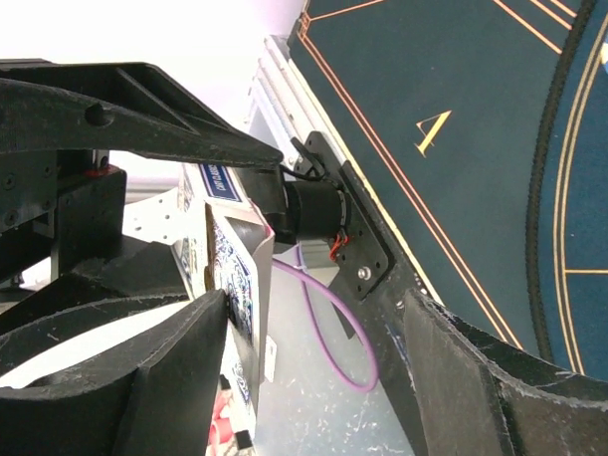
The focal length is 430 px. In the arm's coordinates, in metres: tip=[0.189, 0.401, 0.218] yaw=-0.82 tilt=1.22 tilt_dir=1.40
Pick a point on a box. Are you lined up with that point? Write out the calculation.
Box: pixel (225, 246)
Where the gripper would land if lowered vertically: (604, 294)
Error right in the picture ≈ -0.009 m
Error up in the picture ≈ 0.025 m
Picture right, in the arm's axes = (cos(yaw), sin(yaw)) = (cos(-0.82), sin(-0.82)) = (0.682, -0.731)
Picture up, in the arm's axes = (-sin(yaw), cos(yaw)) = (0.731, 0.682)
Move = error right * picture right + error up * picture up = -0.009 * (0.682, -0.731) + 0.025 * (0.731, 0.682) = (0.012, 0.024) m
New position = tip + move = (0.189, 0.401) + (0.012, 0.024) = (0.201, 0.425) m
Length of the move = sqrt(0.012^2 + 0.024^2) = 0.027 m
Lined up (within 0.02 m)? 0.027 >= 0.02, so no
